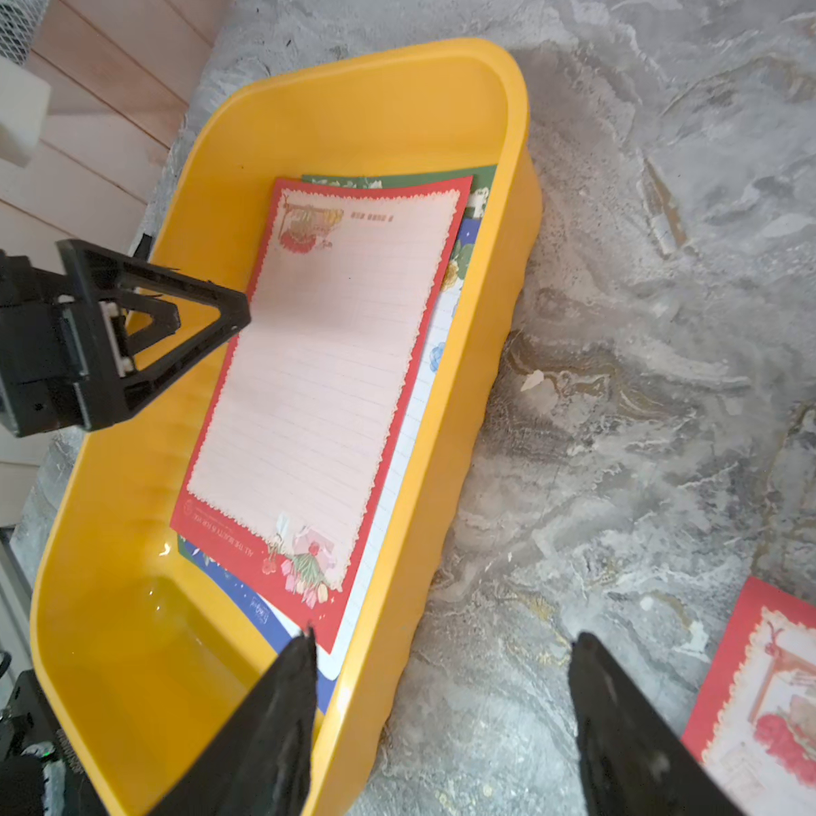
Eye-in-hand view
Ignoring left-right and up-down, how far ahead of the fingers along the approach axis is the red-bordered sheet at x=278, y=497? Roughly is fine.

About 0.17 meters

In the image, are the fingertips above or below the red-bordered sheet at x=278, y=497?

Below

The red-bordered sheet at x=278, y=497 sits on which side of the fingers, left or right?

Left

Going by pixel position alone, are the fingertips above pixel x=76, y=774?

Yes

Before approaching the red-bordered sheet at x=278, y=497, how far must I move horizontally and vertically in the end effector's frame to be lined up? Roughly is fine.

Left: 0.11 meters, down: 0.09 meters

